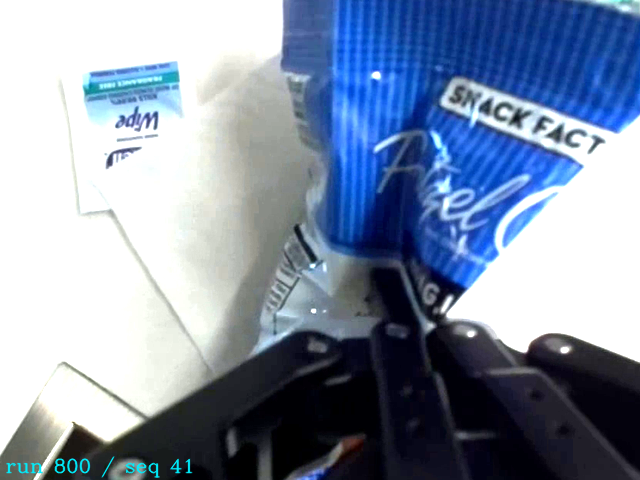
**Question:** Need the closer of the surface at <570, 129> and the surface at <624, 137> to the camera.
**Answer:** surface at <570, 129>

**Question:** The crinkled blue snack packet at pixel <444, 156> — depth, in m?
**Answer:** 0.124

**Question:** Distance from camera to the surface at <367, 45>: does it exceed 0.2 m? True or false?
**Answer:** False

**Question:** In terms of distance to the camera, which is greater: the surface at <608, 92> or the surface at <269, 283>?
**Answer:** surface at <269, 283>

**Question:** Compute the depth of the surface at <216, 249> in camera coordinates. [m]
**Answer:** 0.215

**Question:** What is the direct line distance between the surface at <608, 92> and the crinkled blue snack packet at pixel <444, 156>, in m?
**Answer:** 0.032

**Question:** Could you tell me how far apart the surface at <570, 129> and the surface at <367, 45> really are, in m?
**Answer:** 0.044

